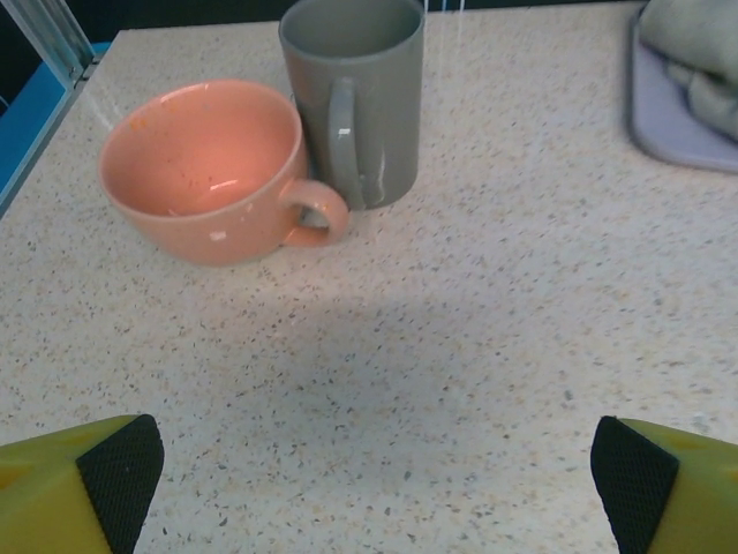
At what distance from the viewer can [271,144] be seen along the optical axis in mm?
287

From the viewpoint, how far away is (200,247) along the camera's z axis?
0.810ft

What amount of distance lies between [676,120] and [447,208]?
0.650ft

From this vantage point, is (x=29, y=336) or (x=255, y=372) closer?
(x=255, y=372)

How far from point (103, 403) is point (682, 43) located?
490 millimetres

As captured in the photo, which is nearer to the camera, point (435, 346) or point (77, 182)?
point (435, 346)

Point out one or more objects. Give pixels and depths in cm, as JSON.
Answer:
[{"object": "lilac tray", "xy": [680, 133], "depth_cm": 33.4}, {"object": "grey mug", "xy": [353, 98], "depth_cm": 22.6}, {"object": "pink cup", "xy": [203, 173], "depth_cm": 30.5}]

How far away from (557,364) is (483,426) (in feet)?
0.182

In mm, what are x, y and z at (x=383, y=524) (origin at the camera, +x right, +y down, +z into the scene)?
(7, 117, 210)

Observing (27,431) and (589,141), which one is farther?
(589,141)

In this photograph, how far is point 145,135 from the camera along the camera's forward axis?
0.909 ft

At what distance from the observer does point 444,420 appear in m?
0.234

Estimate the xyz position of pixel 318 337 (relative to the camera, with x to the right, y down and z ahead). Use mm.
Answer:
(-30, 36, 266)

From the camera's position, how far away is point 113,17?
485 millimetres

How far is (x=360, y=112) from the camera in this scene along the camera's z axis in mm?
240

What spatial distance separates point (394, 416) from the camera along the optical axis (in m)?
0.238

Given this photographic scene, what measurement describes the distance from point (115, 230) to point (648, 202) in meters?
0.377

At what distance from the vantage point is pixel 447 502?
213mm
